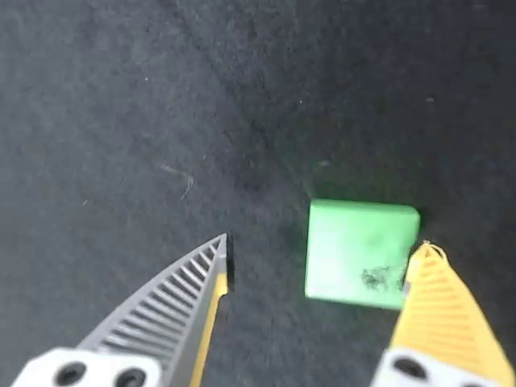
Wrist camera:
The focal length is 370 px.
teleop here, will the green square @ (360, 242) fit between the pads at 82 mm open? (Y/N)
Y
